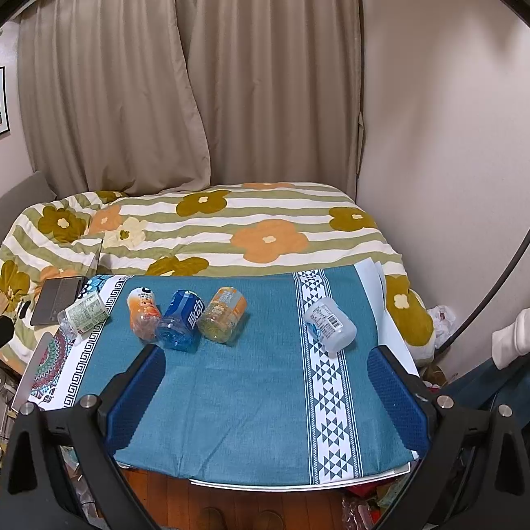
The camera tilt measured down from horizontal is 39°.
